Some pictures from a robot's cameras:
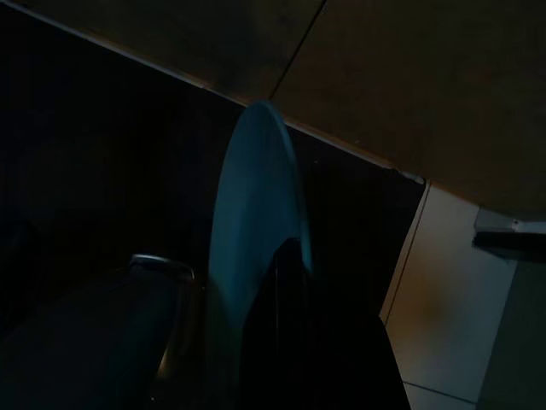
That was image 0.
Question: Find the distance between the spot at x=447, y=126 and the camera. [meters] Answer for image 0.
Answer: 0.470

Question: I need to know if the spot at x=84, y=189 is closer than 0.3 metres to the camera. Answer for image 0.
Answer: No

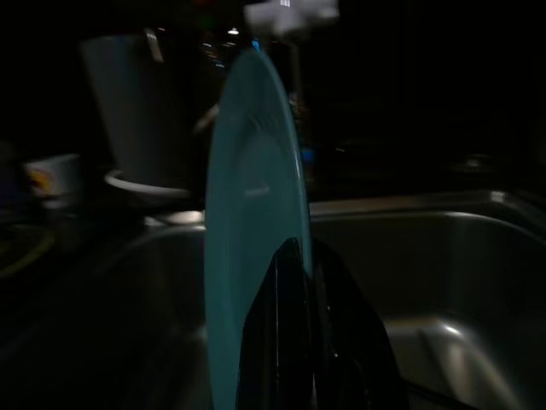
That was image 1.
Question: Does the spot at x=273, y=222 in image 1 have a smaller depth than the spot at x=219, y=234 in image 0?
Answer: Yes

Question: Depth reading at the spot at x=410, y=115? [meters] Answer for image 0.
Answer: 0.476

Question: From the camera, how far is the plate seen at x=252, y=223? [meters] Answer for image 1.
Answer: 0.192

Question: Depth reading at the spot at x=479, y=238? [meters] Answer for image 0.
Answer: 0.729

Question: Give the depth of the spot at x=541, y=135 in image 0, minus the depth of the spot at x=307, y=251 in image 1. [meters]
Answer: 0.328

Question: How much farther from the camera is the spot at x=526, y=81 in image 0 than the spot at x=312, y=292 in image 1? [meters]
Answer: 0.260

